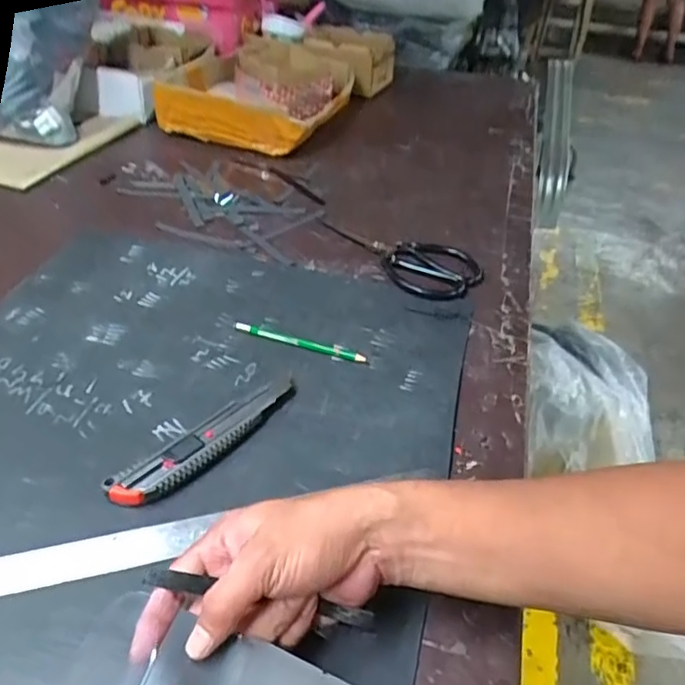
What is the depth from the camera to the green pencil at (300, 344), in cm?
58.3
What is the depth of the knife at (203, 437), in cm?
48.2
